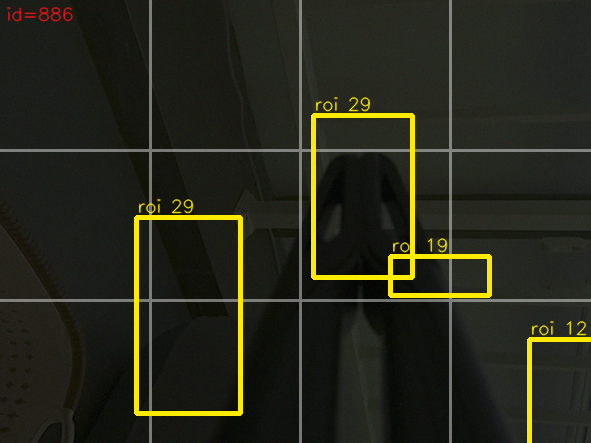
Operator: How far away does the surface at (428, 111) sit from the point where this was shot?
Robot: In camera coordinates, the surface at (428, 111) has a depth of 0.965 metres.
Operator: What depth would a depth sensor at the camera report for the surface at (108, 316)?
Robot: The z-distance from the camera to the surface at (108, 316) is 0.808 metres.
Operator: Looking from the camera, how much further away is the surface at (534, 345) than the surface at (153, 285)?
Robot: Along the depth axis, the surface at (534, 345) lies beyond the surface at (153, 285) by 0.250 metres.
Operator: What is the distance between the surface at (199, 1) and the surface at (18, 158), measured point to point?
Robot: The vector from the surface at (199, 1) to the surface at (18, 158) has a length of 0.406 metres.
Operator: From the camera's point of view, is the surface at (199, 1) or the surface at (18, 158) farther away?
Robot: Measured from the camera, the farther of the surface at (18, 158) and the surface at (199, 1) is the surface at (199, 1).
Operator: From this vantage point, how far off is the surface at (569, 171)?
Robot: The picture puts the surface at (569, 171) at a depth of 0.939 metres.
